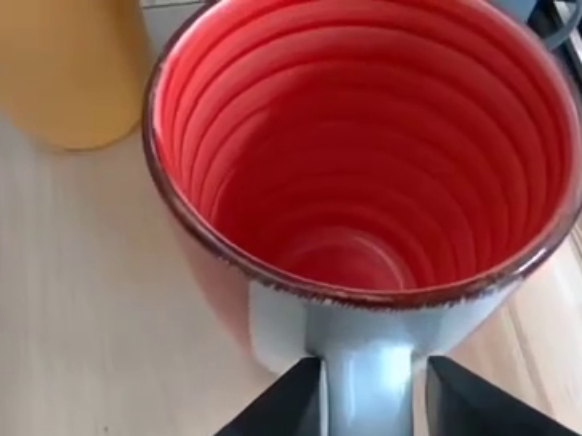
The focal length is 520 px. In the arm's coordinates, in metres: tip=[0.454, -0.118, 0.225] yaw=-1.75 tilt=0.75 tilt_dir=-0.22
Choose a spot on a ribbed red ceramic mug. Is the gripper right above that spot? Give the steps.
Ribbed red ceramic mug: pixel (364, 129)
Spot straight below the gripper: (380, 376)
Gap right in the picture ≈ 0.001 m
Gap up in the picture ≈ 0.080 m
Picture right, in the arm's axes = (cos(yaw), sin(yaw)) = (cos(-1.75), sin(-1.75)) = (-0.178, -0.984)
Picture up, in the arm's axes = (-sin(yaw), cos(yaw)) = (0.984, -0.178)
Move = gap right · picture right + gap up · picture up = 0.001 · (-0.178, -0.984) + 0.080 · (0.984, -0.178) = (0.079, -0.015) m
New position = tip + move = (0.454, -0.118) + (0.079, -0.015) = (0.533, -0.133) m
Length of the move = √(0.079² + (-0.015)²) = 0.080 m
Lined up (within 0.02 m)? 0.080 ≥ 0.02, so no
